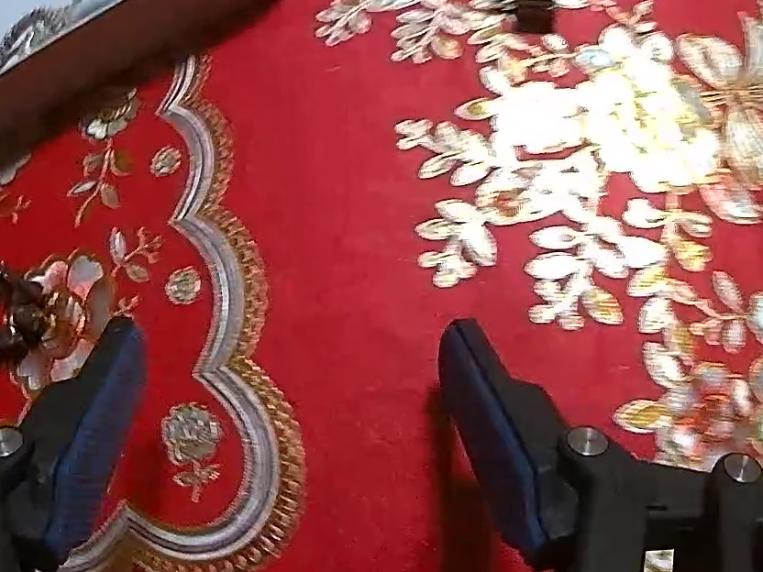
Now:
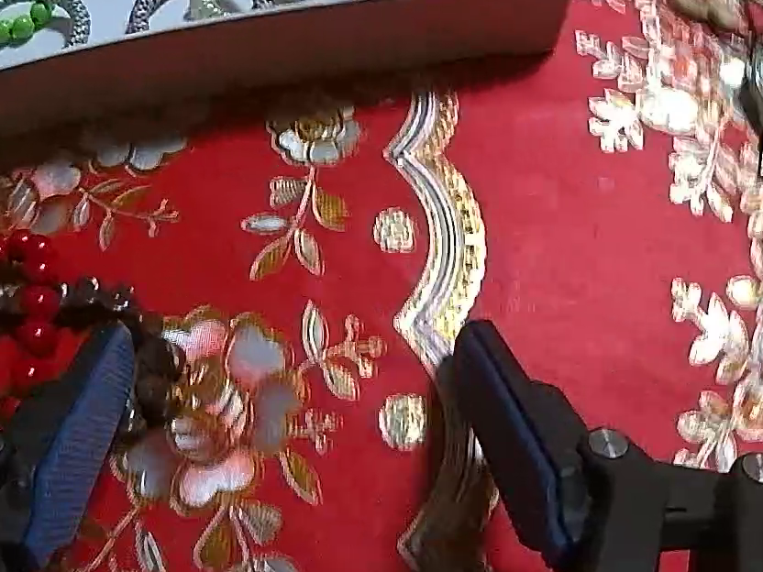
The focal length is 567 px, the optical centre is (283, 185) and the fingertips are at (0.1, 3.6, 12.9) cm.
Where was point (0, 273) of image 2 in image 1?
out of view
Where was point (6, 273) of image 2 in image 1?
out of view
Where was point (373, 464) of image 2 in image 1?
[167, 321]
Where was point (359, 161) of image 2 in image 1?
[139, 124]
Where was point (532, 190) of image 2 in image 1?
[271, 96]
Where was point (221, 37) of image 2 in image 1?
[24, 73]
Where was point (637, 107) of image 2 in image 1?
[363, 2]
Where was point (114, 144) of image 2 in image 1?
out of view
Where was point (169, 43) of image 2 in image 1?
out of view
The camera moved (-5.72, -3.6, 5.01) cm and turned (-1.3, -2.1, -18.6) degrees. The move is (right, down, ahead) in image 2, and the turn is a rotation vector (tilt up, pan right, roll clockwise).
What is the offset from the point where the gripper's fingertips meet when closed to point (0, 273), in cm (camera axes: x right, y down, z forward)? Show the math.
Same point in image 1: out of view, so can't triangulate
Depth ~ 14.1 cm
Right of the camera ~ -7.8 cm
Down from the camera ~ 2.4 cm
Offset = (right, down, depth) - fingertips = (-7.8, 2.4, 14.1) - (0.1, 3.6, 12.9) = (-7.9, -1.2, 1.2) cm
Between the fingers? no
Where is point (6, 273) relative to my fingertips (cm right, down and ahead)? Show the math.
Same point in image 1: out of view, so can't triangulate
Depth ~ 14.1 cm
Right of the camera ~ -7.6 cm
Down from the camera ~ 2.4 cm
Offset = (right, down, depth) - fingertips = (-7.6, 2.4, 14.1) - (0.1, 3.6, 12.9) = (-7.7, -1.2, 1.2) cm
Between the fingers? no
